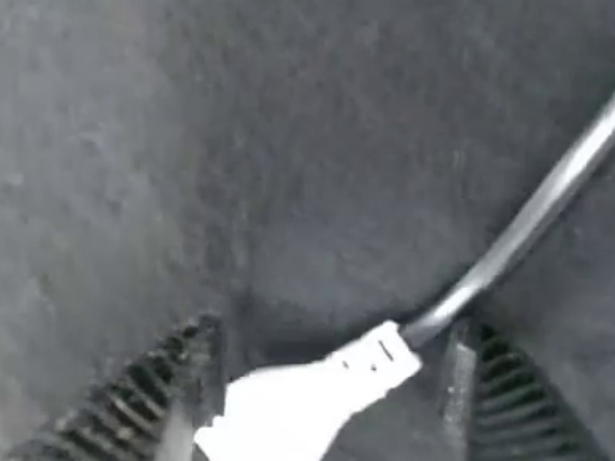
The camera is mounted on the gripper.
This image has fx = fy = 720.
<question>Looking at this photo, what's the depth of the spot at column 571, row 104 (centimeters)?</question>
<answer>10.6 cm</answer>
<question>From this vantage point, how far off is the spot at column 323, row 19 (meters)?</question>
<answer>0.105 m</answer>
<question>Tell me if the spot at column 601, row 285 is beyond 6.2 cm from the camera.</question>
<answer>yes</answer>
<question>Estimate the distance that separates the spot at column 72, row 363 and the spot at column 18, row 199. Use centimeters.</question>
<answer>3.5 cm</answer>
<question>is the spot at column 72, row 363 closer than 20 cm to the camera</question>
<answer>yes</answer>
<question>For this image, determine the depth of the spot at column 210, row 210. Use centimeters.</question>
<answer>12.0 cm</answer>
